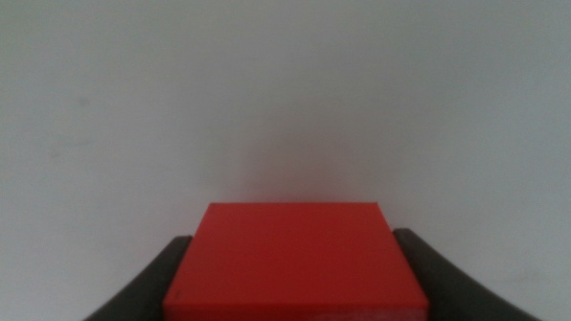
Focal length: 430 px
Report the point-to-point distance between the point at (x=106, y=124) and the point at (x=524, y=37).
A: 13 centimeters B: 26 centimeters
A: 13 centimeters

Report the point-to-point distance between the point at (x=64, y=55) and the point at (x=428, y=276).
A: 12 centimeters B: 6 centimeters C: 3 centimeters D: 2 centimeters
A: 12 centimeters

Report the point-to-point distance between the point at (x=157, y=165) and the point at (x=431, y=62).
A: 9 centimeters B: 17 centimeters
A: 9 centimeters

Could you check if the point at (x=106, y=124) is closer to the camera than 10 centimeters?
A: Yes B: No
B: No

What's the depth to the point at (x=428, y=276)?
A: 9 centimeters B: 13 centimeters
A: 9 centimeters

